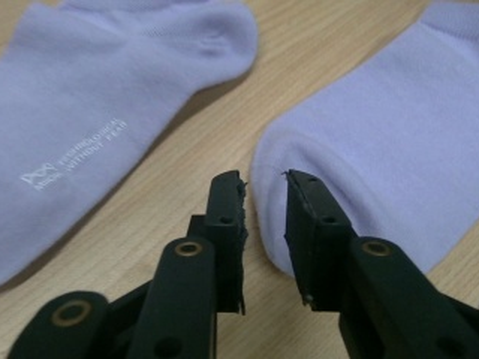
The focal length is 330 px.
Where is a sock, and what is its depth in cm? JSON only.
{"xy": [418, 136], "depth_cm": 14.3}
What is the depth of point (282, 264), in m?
0.118
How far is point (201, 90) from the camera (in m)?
0.144
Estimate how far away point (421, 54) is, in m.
0.159
